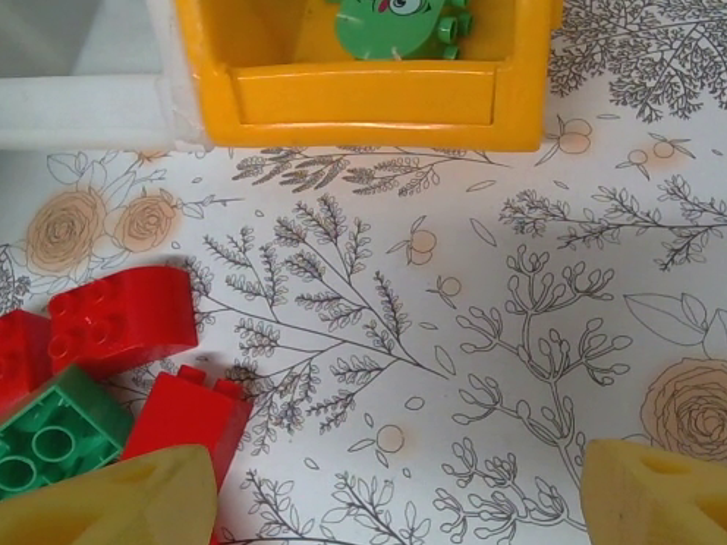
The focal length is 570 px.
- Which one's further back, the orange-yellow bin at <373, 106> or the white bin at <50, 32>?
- The white bin is deeper.
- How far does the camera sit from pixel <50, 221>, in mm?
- Looks like 261 mm.
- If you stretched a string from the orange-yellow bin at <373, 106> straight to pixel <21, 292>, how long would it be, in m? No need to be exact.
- About 0.18 m apart.
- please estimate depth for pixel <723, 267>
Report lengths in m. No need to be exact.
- 0.18 m, roughly.
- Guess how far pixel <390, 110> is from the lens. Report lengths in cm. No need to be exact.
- 19 cm.
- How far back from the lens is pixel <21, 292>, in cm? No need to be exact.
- Estimated at 25 cm.
